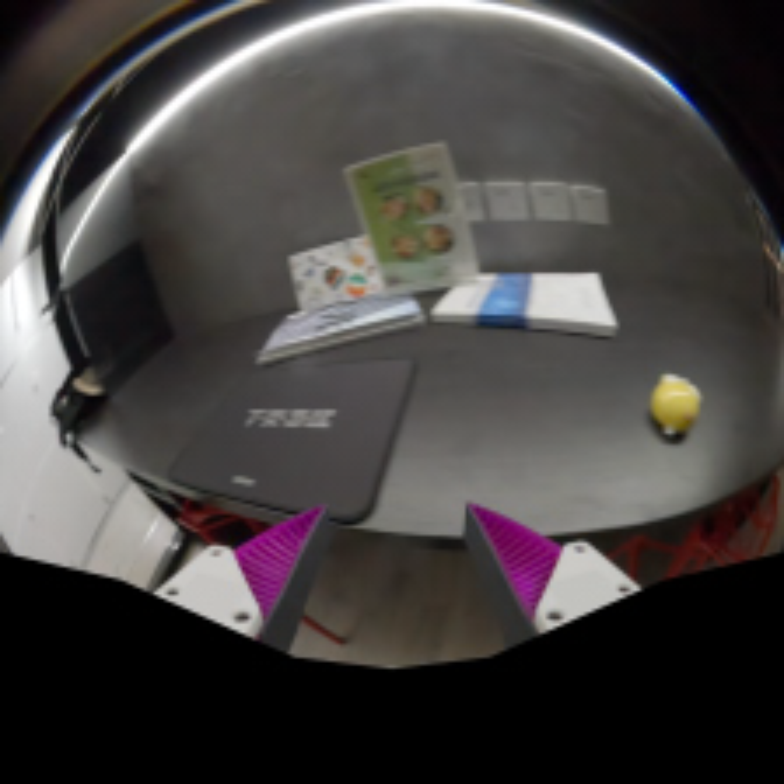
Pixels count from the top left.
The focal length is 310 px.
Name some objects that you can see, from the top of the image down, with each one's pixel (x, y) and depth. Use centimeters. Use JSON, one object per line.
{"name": "white wall socket", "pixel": [505, 201], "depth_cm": 53.6}
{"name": "white wall socket", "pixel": [551, 201], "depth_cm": 50.5}
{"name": "white wall socket", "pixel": [589, 204], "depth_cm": 47.7}
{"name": "white wall socket", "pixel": [474, 208], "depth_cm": 56.4}
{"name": "green booklet", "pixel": [411, 211], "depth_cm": 53.9}
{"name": "white patterned card", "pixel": [341, 271], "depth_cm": 68.2}
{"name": "white book with blue band", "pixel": [561, 302], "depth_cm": 44.1}
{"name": "white magazine", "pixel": [365, 316], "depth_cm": 57.2}
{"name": "black mouse pad", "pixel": [309, 435], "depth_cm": 32.5}

